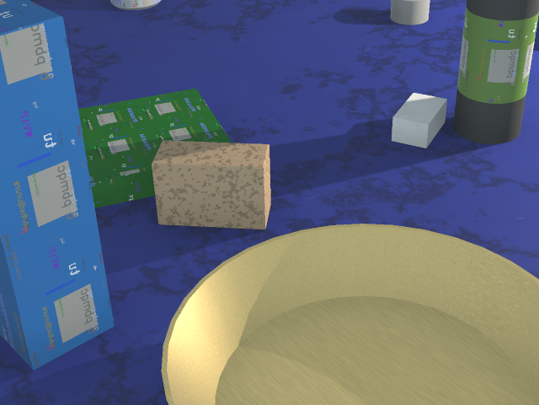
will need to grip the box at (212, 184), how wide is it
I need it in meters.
About 0.087 meters.
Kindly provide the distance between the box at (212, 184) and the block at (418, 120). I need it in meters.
About 0.214 meters.
